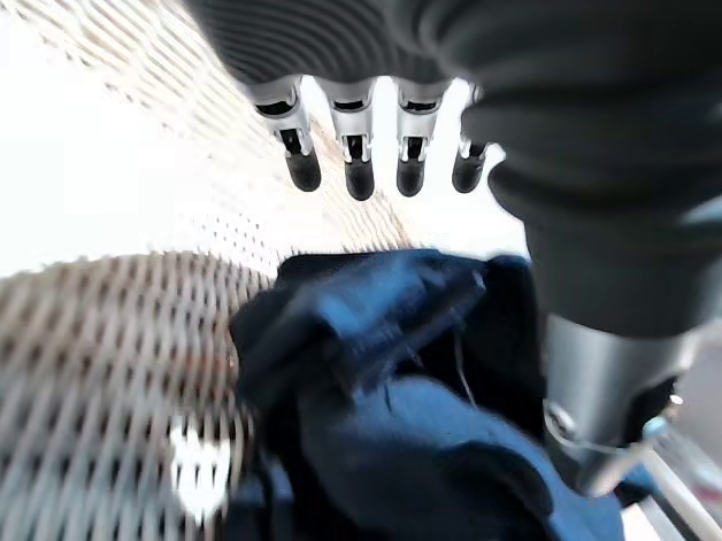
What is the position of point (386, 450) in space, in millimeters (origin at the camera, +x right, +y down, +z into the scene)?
(8, 58, 112)

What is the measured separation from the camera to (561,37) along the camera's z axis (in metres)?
0.046

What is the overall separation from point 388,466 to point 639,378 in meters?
0.077

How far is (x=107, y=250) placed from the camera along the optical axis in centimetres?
12.7

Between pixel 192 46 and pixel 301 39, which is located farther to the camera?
pixel 192 46

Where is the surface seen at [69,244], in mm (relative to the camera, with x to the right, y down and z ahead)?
(-94, -8, 118)

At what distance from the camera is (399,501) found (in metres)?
0.110

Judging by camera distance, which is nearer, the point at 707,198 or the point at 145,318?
the point at 707,198

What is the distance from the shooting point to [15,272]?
10.1cm

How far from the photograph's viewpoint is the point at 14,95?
134 mm

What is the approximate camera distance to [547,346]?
7.3 centimetres

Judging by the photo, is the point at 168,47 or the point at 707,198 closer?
the point at 707,198

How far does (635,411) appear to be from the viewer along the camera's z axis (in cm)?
6.7

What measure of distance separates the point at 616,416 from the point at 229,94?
9.01 inches

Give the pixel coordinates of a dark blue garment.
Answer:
[393, 395]

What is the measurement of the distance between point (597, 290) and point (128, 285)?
0.448 feet

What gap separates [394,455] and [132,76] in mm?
213

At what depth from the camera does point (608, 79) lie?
0.046 m
